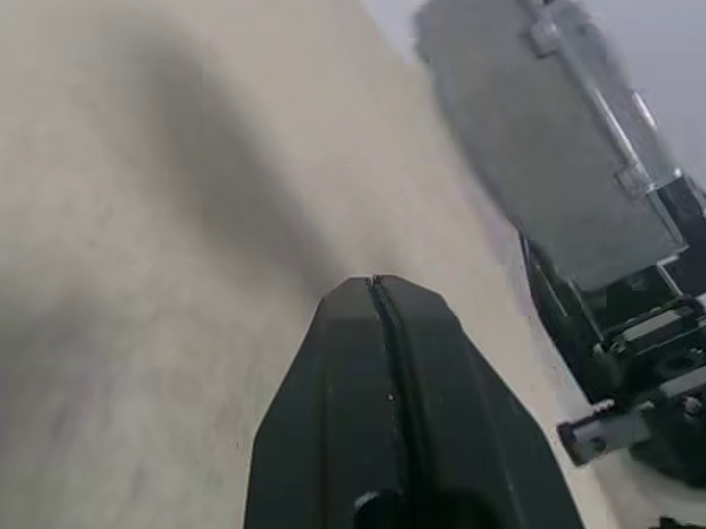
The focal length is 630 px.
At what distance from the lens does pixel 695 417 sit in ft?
0.625

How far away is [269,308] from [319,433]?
0.532ft

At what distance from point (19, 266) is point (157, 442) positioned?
2.09 inches

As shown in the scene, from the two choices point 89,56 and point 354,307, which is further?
point 89,56

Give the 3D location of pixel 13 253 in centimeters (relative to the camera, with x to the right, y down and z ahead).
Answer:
(-7.9, -0.2, 13.7)

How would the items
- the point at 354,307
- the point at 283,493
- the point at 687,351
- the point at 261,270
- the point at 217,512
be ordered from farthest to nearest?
the point at 261,270 > the point at 687,351 > the point at 217,512 > the point at 354,307 > the point at 283,493

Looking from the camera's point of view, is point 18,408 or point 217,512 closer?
point 18,408

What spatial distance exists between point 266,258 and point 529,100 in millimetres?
129

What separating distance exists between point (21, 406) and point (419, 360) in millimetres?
92

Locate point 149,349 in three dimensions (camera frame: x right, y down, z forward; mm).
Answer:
(-54, 23, 161)

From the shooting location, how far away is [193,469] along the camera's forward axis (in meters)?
0.154

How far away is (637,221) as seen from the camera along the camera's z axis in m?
0.153

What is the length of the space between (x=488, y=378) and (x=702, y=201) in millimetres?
125

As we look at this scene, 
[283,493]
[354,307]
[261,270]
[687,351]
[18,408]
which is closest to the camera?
[283,493]

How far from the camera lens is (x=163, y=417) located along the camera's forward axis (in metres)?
0.153

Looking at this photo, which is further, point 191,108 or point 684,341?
point 191,108

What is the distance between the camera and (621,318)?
19.0 centimetres

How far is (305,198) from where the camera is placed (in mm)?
298

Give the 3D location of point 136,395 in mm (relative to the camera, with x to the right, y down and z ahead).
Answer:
(-53, 32, 150)

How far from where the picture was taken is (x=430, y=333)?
76 mm

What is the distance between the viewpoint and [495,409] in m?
0.068

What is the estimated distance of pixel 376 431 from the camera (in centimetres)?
6.3
